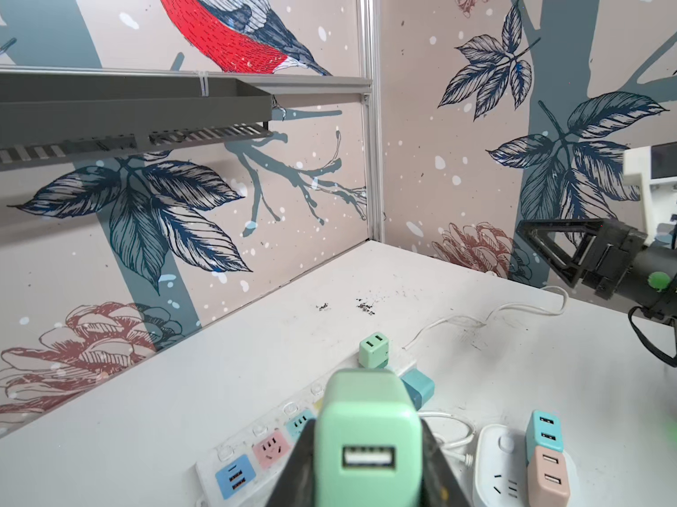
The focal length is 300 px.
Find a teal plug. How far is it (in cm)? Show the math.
Pixel: (368, 448)
Endpoints: (314, 451), (422, 453)
Apparent span = sqrt((422 - 314)^2 + (453 - 451)^2) = 108 px
True span ≈ 2.5 cm
Distance = focal length * true span / apparent span = 300 * 2.5 / 108 = 6.9 cm
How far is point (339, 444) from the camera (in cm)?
6.9
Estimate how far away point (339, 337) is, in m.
0.56
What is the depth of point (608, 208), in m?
0.58
